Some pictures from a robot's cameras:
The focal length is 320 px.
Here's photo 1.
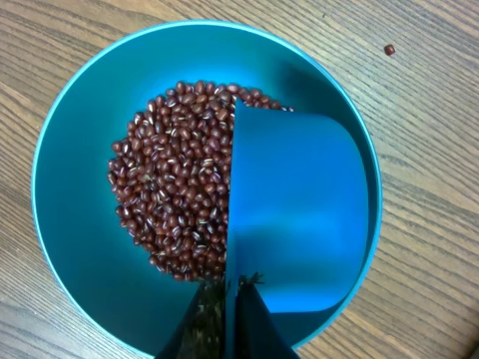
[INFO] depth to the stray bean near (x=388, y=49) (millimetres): 228
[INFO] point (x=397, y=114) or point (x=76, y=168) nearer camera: point (x=76, y=168)
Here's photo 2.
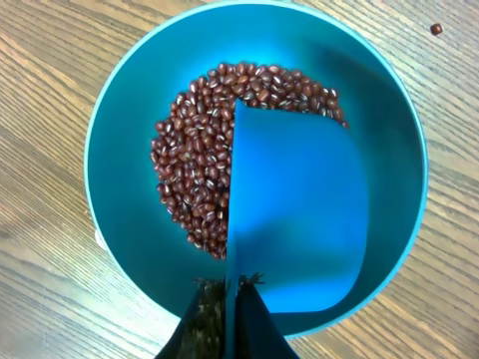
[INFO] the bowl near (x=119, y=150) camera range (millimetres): 185
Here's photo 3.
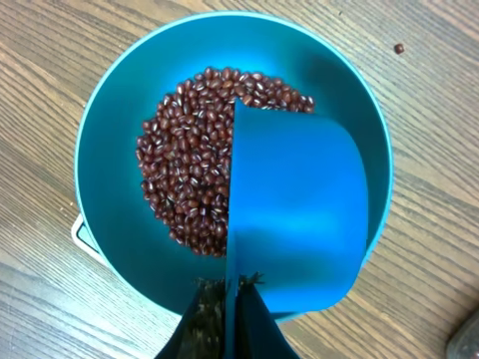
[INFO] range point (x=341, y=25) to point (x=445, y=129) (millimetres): 115
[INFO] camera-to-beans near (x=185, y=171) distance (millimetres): 208
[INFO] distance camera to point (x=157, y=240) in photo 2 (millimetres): 203
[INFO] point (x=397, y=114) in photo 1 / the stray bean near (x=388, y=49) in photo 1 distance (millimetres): 46
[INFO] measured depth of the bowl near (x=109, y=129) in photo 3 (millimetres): 187
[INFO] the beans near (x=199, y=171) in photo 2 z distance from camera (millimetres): 202
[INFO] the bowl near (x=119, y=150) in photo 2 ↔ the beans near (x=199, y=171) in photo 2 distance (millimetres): 48
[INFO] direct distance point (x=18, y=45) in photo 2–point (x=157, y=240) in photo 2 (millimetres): 218
